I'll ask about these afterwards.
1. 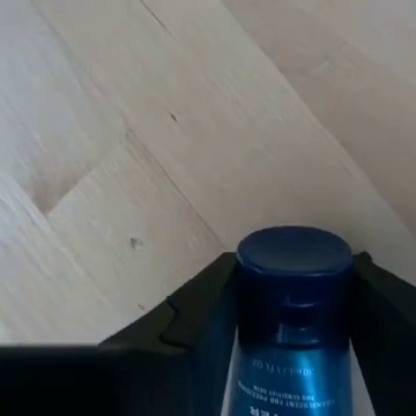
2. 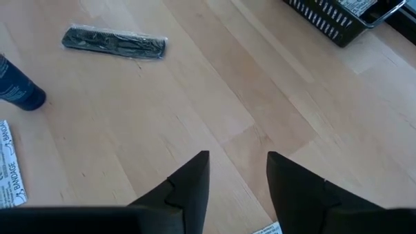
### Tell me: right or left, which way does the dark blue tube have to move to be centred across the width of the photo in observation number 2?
right

